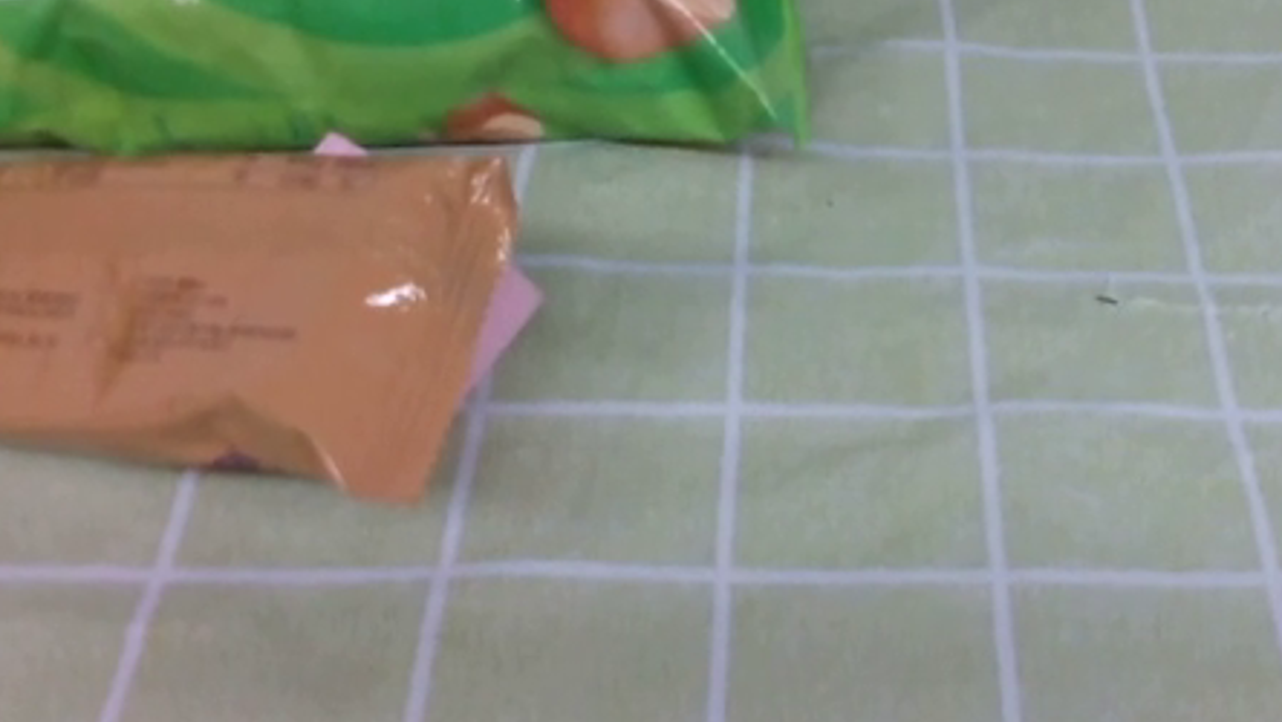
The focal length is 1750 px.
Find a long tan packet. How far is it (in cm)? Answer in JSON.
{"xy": [269, 313], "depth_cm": 28.6}
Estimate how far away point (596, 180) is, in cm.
38.5
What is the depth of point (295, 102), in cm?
37.1
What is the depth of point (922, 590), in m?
0.308
